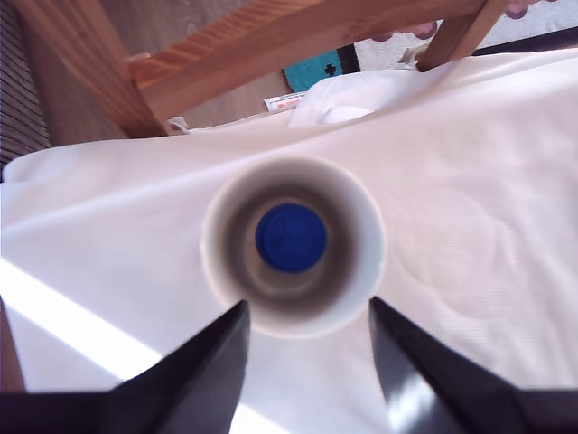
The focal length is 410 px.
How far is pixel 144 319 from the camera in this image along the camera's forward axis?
0.254m

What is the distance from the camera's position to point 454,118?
287mm

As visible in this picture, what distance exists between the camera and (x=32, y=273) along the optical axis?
0.250 m

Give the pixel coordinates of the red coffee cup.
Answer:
(361, 226)

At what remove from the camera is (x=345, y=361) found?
26.9 cm

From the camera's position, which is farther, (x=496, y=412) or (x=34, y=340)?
(x=34, y=340)

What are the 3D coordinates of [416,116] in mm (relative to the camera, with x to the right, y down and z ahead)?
(87, -69, 285)

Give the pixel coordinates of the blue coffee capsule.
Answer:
(290, 237)

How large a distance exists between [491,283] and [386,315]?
0.662ft

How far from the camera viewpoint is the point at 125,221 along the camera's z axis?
10.14 inches

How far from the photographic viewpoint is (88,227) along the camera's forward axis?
0.256m

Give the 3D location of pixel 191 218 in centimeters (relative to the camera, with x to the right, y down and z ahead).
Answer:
(-6.4, 0.2, 26.0)

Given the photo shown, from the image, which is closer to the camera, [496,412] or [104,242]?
[496,412]

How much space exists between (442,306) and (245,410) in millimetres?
146

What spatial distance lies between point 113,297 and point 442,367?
22.0 cm

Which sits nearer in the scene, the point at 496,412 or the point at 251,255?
the point at 496,412

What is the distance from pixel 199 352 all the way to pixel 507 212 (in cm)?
25.8

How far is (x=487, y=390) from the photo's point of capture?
0.076 m

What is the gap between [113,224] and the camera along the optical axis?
0.257 m
